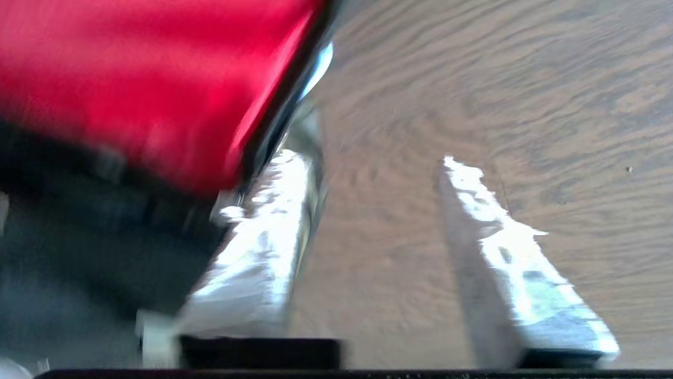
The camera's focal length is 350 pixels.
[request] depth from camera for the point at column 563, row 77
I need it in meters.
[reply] 0.241 meters
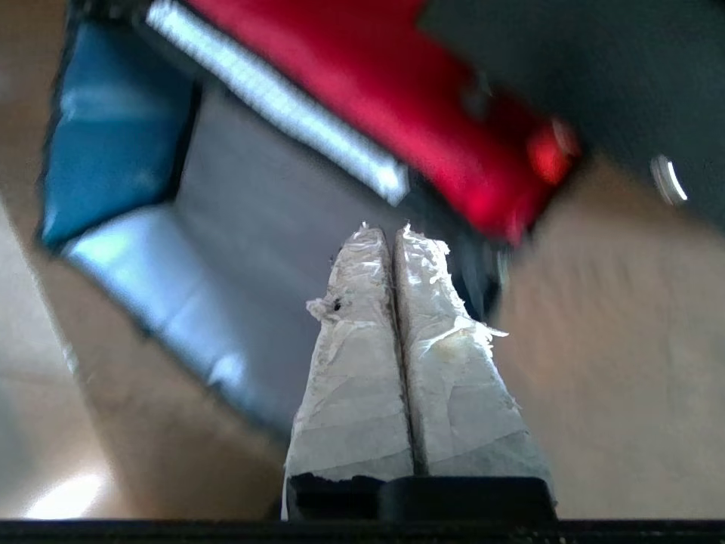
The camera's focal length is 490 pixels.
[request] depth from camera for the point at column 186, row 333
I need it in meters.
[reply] 0.363 meters
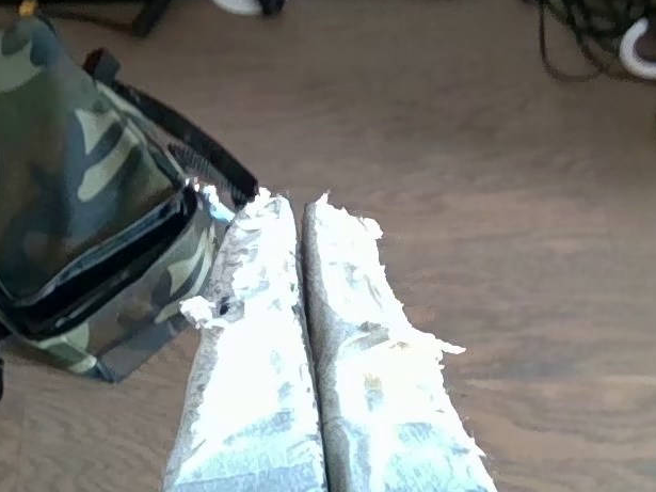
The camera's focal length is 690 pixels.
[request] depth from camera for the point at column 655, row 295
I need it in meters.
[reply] 0.732 meters
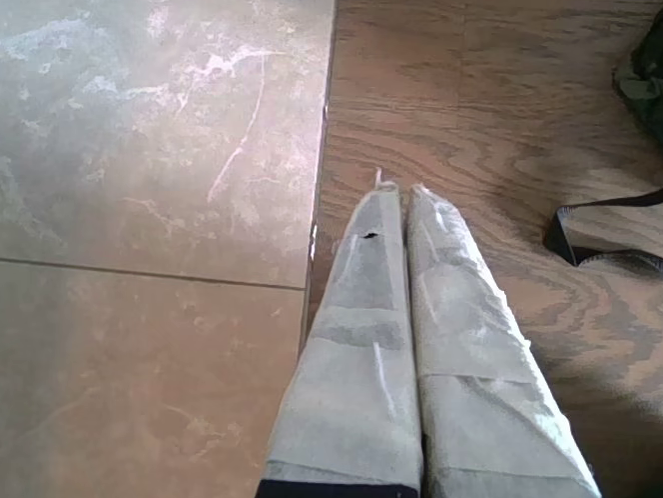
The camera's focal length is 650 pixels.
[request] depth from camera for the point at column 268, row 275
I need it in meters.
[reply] 0.591 meters
